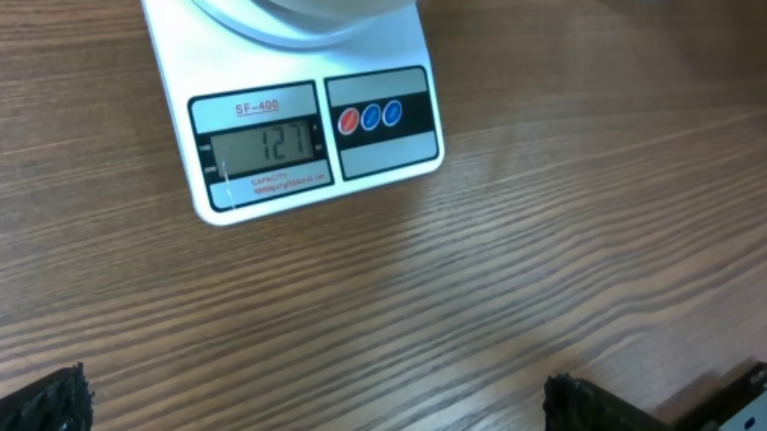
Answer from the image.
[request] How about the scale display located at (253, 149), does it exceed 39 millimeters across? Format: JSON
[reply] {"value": false}
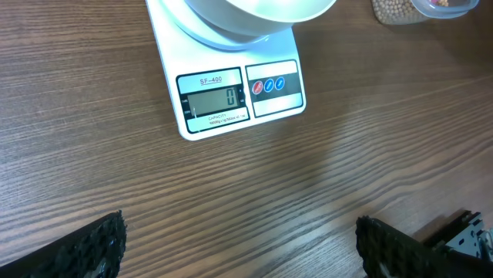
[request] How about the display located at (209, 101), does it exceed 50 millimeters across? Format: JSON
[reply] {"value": false}
